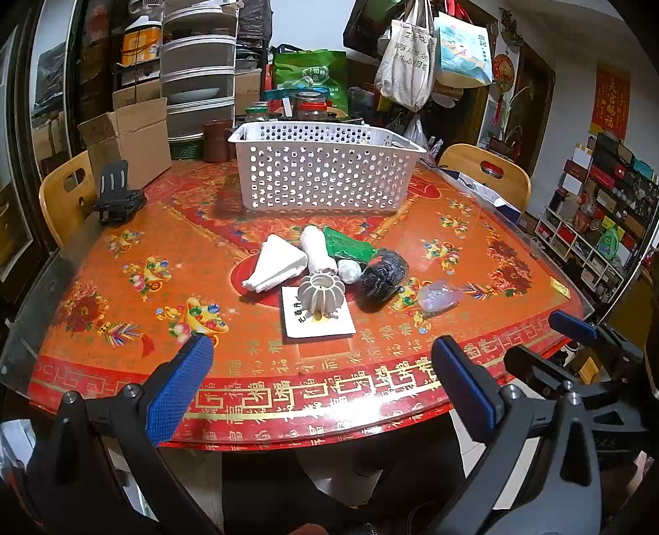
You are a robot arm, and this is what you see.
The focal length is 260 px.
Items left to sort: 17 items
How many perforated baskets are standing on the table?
There is one perforated basket on the table.

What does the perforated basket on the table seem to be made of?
It seems to be made of plastic.

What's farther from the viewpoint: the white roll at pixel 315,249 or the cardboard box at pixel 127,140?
The cardboard box.

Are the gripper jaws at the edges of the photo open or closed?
Wide open

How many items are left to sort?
17 items

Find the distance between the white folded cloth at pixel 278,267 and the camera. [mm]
262 millimeters.

